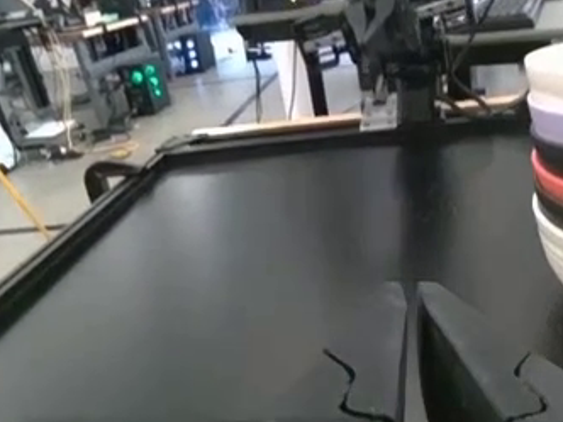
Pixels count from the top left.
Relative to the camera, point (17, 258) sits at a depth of 286.2 centimetres.
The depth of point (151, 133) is 452.0 centimetres.
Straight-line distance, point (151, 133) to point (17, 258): 188.0 centimetres.
